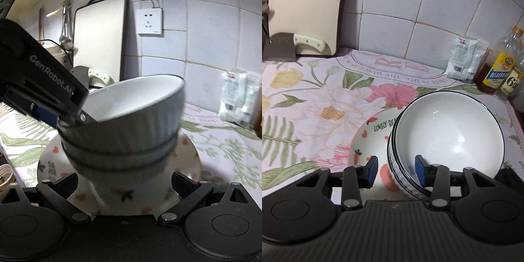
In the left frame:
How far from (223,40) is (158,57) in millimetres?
215

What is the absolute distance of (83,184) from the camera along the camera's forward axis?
6.47 inches

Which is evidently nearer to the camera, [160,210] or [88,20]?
[160,210]

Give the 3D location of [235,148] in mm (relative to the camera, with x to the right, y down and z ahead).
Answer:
(223, 33, 260)

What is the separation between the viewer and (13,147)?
0.256 m

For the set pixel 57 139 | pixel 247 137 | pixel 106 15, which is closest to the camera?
pixel 57 139

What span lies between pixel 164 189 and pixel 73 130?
0.120 meters

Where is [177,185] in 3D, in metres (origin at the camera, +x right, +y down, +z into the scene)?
(0.039, 0.045, 0.114)

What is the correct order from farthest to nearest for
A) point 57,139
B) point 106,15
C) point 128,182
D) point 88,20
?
point 88,20 → point 106,15 → point 57,139 → point 128,182

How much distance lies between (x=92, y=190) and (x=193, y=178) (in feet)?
0.374

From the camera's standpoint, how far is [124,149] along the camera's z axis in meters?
0.096

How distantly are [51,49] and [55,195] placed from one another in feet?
2.143

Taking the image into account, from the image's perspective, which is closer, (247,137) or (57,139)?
(57,139)

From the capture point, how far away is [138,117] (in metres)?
0.084

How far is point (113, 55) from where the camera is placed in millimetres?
465

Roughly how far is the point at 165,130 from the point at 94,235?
0.256ft

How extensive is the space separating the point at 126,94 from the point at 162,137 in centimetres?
9.3

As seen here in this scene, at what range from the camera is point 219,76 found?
0.353 meters

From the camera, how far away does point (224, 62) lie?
0.327 metres

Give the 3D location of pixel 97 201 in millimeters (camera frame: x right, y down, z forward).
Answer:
(-35, 76, 146)

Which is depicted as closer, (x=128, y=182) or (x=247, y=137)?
(x=128, y=182)

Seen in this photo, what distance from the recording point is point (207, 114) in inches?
15.22

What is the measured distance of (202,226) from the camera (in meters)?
0.045
